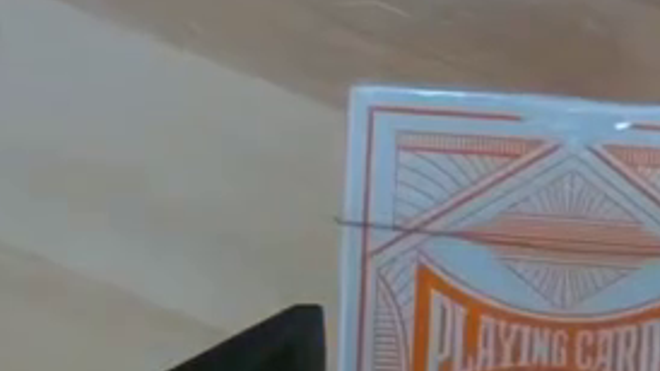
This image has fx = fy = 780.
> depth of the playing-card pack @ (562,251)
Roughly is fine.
Roughly 10 cm from the viewpoint.
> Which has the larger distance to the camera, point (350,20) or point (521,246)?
Point (350,20).
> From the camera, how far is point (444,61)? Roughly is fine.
About 13 cm from the camera.
